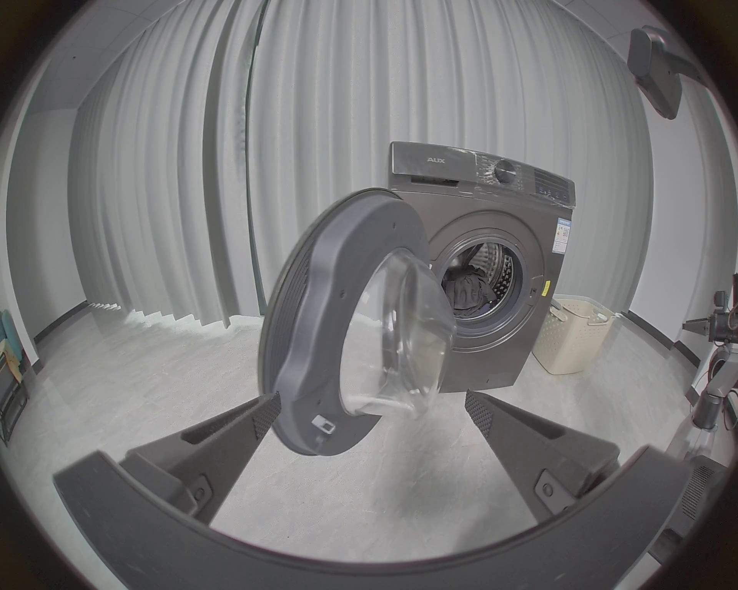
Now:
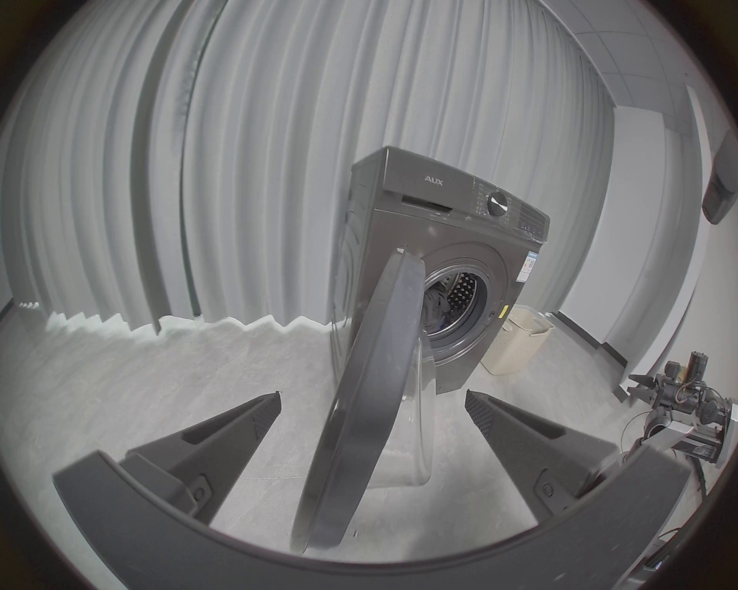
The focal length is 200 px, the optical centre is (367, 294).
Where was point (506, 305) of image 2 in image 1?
[548, 281]
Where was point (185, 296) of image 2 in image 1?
[253, 297]
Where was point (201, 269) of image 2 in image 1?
[268, 272]
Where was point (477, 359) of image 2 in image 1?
[527, 348]
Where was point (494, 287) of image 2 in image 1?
[528, 259]
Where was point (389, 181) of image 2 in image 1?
[397, 167]
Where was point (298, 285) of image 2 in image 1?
hidden
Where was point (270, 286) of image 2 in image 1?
hidden
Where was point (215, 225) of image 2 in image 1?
[278, 235]
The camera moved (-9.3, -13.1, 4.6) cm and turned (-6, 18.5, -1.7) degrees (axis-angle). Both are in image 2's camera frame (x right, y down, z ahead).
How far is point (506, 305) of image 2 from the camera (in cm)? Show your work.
In image 1: (548, 281)
Lens distortion: too large to triangulate
Depth by eye ≈ 62.5 cm
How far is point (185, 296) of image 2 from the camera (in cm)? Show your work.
In image 1: (253, 297)
Lens distortion: too large to triangulate
Depth by eye ≈ 79.6 cm
